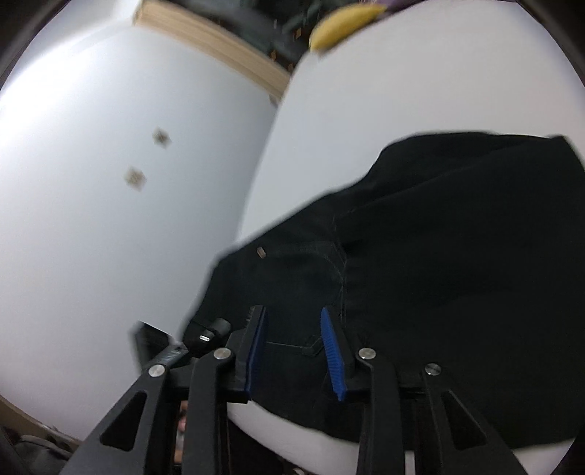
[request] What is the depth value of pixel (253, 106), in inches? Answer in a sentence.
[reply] Its depth is about 64.0 inches.
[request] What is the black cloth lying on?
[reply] The black cloth is lying on a white surface.
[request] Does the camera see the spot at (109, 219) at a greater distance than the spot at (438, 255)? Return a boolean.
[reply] True
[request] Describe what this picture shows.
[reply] A wrist-camera view shows dark gripper fingers with blue parts in front of a rumpled black cloth lying on a white surface.
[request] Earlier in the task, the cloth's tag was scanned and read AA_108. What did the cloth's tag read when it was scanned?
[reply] The cloth's tag read AA_108.
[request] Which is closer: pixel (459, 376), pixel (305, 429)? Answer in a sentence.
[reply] Pixel (459, 376) is nearer the lens.
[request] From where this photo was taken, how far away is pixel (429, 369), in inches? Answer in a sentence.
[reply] The camera is 2.5 inches from pixel (429, 369).
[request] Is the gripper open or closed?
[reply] It is open.
